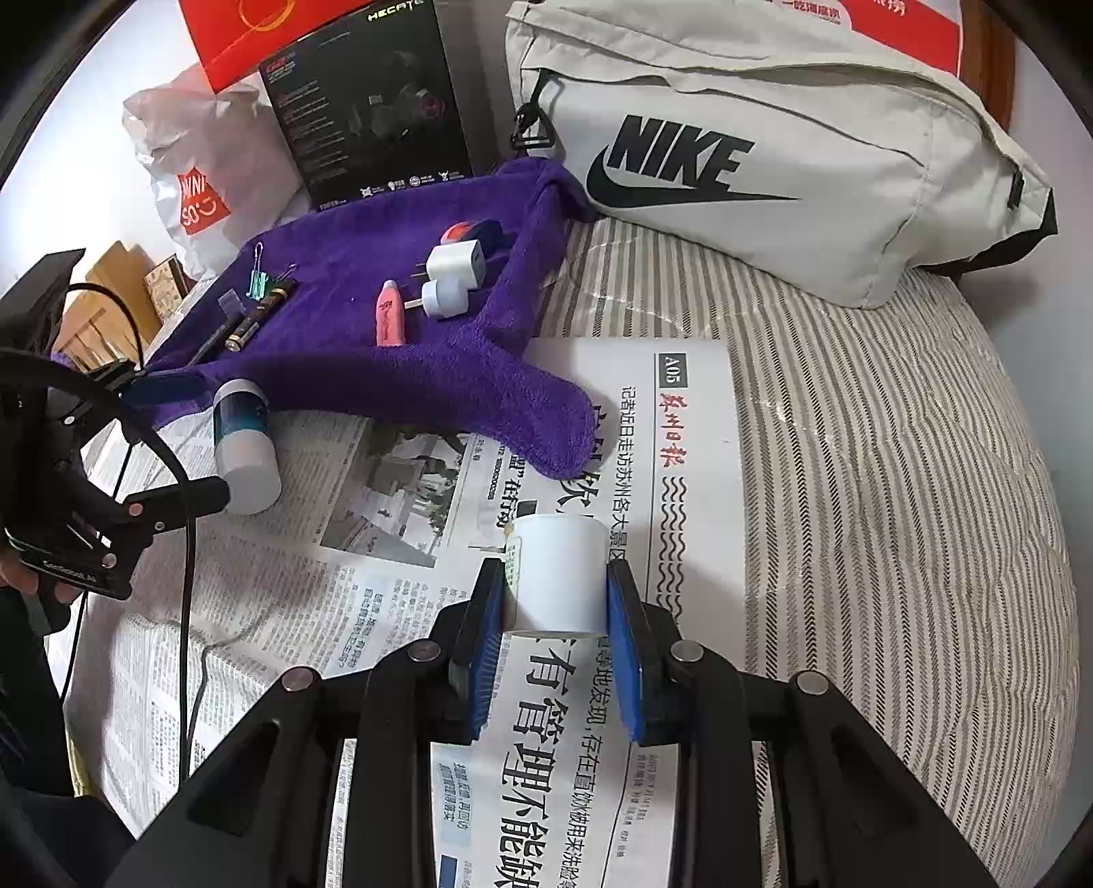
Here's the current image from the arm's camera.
**Please tell me whether the striped bedcover or the small white tube located at column 555, row 556 is farther from the camera. Use a full sentence.**
Of the striped bedcover and the small white tube located at column 555, row 556, the one sitting further away is the striped bedcover.

**What's the camera's distance to the newspaper? Use a full sentence.**
In this image, the depth of the newspaper is roughly 16.7 centimetres.

**What width must the gripper clear to close on the small white tube located at column 555, row 556? Use a full sentence.**
The estimated width of the small white tube located at column 555, row 556 is 2.6 centimetres.

